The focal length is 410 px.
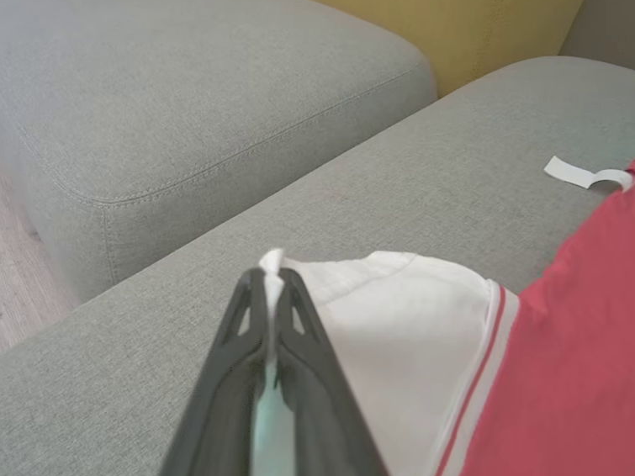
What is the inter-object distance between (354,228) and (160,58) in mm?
378

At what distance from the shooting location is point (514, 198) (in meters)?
0.334

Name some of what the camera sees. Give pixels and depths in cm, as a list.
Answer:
- grey ottoman (150, 70): 49.1 cm

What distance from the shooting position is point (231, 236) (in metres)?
0.312

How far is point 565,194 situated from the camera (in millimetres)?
339

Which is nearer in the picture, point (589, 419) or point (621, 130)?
point (589, 419)

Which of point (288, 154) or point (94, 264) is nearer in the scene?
point (94, 264)

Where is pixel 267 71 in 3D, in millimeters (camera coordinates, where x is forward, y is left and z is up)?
(512, 63, 208)

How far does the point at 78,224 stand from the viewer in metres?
0.392

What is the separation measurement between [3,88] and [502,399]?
65.2 cm

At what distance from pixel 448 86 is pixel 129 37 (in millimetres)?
493

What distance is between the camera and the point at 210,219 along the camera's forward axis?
427 mm

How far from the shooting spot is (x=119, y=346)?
0.231m

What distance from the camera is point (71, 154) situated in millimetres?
408

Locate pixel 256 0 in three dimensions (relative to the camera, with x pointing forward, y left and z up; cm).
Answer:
(68.4, 10.1, 39.7)

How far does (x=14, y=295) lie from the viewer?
2.229ft

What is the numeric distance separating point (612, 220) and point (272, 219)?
0.238 metres
